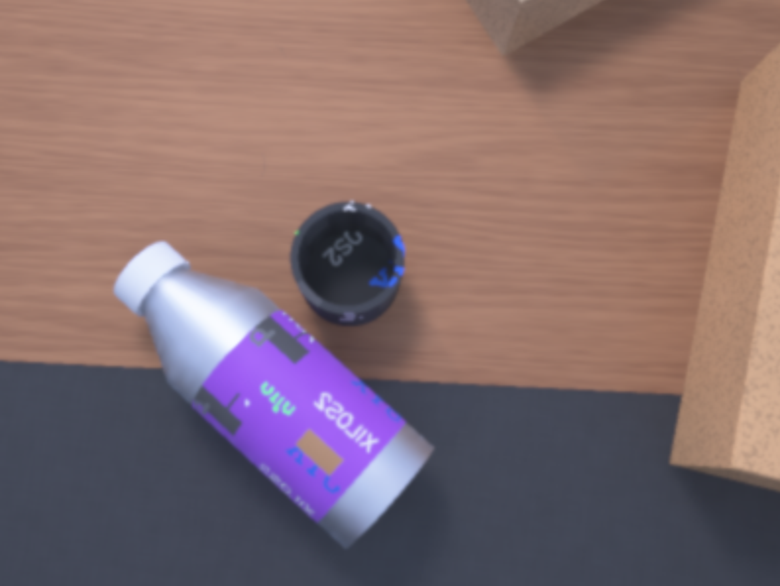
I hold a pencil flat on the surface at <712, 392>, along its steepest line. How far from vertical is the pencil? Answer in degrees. 0
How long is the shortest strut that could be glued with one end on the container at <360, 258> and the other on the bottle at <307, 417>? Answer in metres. 0.010
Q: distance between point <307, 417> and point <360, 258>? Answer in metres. 0.089
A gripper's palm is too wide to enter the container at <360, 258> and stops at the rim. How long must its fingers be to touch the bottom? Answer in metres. 0.035
